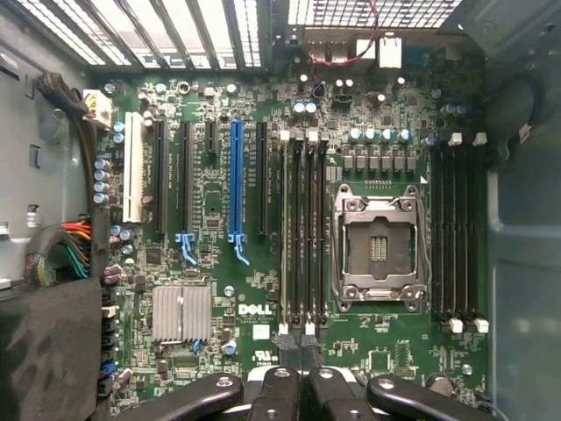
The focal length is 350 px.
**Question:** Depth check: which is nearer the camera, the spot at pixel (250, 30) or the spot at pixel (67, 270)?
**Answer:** spot at pixel (250, 30)

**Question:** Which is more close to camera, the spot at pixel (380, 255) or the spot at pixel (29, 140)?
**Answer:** spot at pixel (29, 140)

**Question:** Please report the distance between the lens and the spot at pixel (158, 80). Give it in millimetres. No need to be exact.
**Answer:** 285

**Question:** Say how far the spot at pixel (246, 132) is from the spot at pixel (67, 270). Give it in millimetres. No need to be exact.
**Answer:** 173

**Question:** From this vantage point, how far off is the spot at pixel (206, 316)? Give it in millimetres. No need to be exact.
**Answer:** 273

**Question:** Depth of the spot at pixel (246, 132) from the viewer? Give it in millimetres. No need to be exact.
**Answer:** 284

